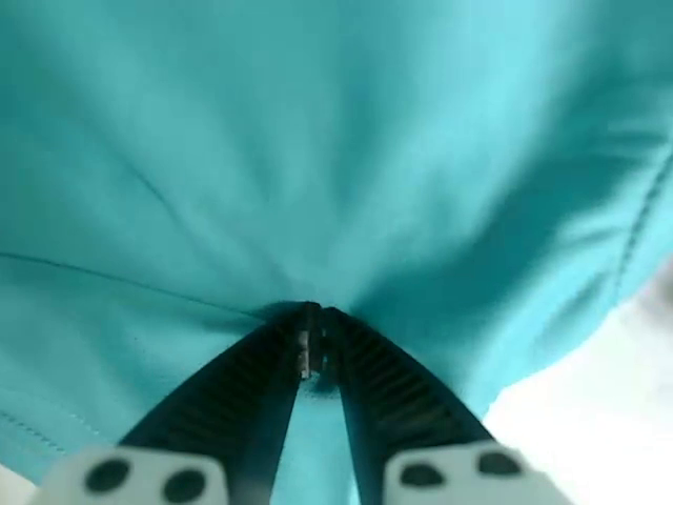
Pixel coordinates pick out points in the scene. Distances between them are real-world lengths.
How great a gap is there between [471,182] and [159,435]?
0.278 feet

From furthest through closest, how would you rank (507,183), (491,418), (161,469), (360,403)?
1. (491,418)
2. (507,183)
3. (360,403)
4. (161,469)

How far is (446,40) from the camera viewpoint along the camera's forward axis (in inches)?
3.86

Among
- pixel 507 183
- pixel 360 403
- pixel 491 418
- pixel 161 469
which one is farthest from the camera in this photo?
pixel 491 418

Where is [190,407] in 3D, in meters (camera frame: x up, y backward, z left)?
(-0.029, -0.090, 0.030)

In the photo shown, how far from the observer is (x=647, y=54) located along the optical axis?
0.318 feet

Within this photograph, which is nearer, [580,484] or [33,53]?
[33,53]

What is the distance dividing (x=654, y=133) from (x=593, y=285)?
0.122 ft

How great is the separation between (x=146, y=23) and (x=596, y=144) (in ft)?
0.334

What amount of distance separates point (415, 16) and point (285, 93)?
3.2cm

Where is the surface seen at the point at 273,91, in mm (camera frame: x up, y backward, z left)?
(37, -108, 17)

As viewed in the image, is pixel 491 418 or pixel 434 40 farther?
pixel 491 418

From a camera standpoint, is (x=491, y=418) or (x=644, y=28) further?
(x=491, y=418)

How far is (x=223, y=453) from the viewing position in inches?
3.16

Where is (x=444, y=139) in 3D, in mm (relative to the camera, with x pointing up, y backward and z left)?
(26, -109, -22)

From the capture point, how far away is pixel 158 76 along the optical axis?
0.352 ft

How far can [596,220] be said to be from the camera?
0.110 m

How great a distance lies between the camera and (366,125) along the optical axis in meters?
0.109

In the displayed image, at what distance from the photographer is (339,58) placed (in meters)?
0.102

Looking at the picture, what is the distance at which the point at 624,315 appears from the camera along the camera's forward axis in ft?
0.393

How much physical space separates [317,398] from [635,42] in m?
0.114

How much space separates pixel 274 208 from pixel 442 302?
4.9 centimetres

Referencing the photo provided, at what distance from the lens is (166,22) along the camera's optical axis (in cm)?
10.2
